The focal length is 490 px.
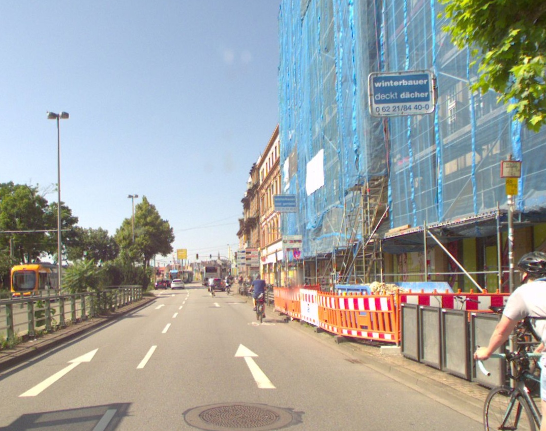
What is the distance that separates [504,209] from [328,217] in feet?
44.0

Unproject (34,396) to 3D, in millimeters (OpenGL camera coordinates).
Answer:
(-3367, -2504, -6293)

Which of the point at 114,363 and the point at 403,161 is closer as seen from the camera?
the point at 114,363

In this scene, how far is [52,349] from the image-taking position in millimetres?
11049

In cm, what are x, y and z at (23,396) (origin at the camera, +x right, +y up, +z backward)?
(-352, -250, -624)

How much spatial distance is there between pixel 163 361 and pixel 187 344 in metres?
2.46

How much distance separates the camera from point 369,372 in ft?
26.9

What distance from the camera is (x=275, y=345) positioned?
37.5 feet

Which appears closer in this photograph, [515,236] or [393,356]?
[393,356]

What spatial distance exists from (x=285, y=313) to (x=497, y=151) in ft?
36.7

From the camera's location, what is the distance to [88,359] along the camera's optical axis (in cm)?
939

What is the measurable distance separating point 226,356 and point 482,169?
6799mm

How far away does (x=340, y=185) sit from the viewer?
72.5ft

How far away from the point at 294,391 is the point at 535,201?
20.1ft

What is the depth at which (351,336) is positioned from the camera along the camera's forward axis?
11522mm

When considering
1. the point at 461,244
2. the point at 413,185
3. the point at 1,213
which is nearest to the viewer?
the point at 413,185

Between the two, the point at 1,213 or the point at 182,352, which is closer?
the point at 182,352

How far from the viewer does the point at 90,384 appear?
272 inches

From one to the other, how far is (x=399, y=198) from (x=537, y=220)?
572cm

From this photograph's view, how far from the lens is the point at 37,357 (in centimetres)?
991

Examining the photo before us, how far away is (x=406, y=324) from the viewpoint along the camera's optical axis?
30.1ft

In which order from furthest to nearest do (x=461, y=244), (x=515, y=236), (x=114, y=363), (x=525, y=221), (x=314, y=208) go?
(x=314, y=208), (x=461, y=244), (x=515, y=236), (x=525, y=221), (x=114, y=363)

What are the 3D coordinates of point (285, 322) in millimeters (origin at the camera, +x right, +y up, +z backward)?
(358, -3894, -18081)
